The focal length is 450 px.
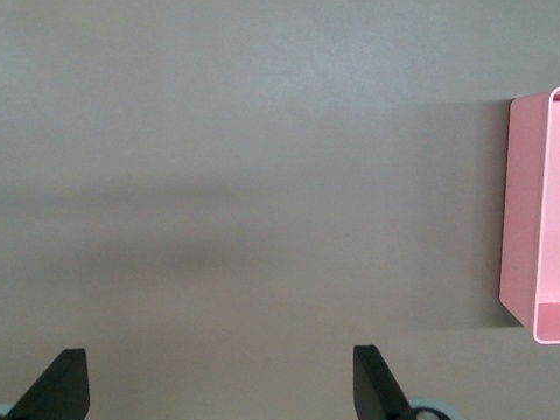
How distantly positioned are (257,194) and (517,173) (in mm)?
353

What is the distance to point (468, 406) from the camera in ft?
2.382

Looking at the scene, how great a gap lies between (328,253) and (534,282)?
10.33 inches

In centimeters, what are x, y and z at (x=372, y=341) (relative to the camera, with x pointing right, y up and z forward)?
(13.8, -19.6, 69.6)

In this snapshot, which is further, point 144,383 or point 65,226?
point 144,383

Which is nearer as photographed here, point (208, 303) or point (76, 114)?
point (76, 114)

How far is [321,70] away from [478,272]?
14.67 inches

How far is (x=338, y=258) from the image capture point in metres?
0.668

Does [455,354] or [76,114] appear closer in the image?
[76,114]

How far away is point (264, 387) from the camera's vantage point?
70.3cm

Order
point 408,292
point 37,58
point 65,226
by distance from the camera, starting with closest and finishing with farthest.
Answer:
point 37,58 < point 65,226 < point 408,292

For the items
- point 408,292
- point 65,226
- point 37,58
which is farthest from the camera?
point 408,292

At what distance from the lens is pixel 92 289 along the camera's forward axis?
0.658 meters

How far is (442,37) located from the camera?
0.611m

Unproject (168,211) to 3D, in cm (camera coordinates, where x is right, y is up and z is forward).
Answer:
(-16.0, -0.2, 64.0)

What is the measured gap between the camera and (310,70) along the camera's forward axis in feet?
2.005

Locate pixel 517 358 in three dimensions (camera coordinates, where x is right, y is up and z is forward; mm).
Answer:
(358, -224, 713)

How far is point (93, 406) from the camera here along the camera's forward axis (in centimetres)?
69.5

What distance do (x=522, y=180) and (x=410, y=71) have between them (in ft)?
0.673

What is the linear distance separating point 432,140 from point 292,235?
0.777ft

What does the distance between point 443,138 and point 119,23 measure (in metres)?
0.473

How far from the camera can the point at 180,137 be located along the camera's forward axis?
0.620 m

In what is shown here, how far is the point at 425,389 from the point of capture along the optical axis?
71.6cm
